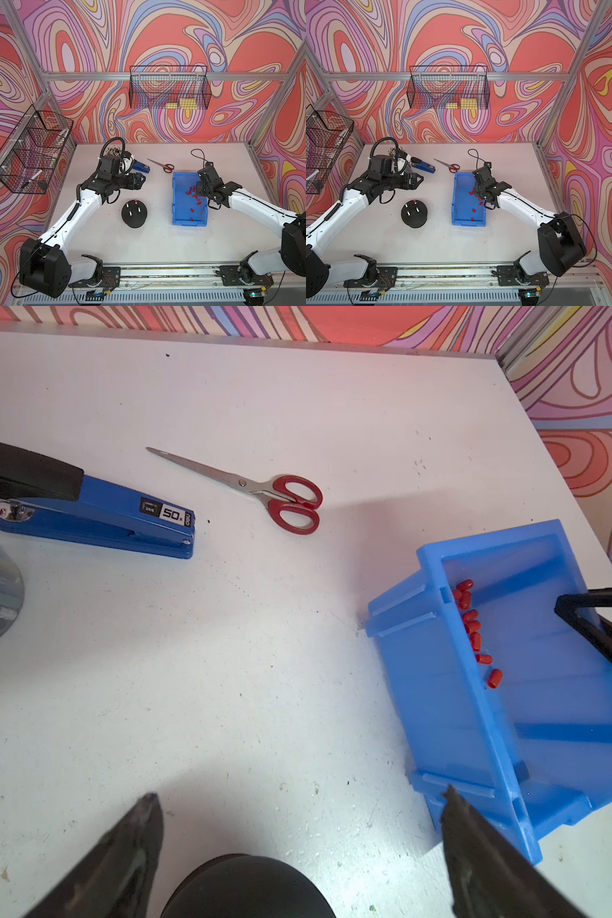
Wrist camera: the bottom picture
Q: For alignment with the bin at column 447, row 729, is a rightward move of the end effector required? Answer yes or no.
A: yes
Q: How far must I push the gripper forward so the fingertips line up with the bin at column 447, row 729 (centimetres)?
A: 14.6 cm
